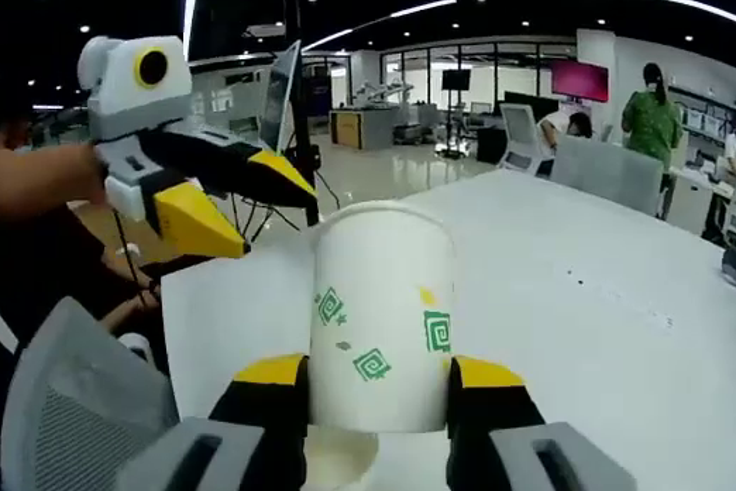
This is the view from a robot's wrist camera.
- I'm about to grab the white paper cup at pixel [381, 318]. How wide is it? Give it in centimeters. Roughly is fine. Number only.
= 5
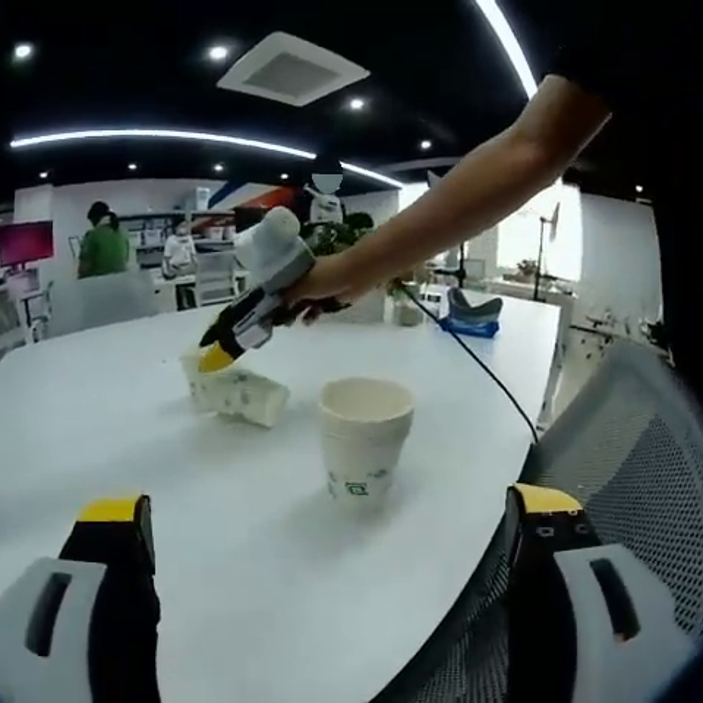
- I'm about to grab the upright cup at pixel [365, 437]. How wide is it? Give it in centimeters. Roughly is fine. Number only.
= 6
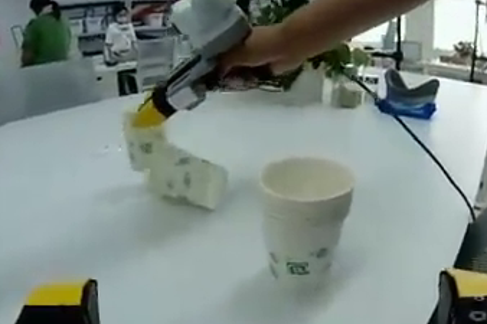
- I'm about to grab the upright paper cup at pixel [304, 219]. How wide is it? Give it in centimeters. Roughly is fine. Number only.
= 6
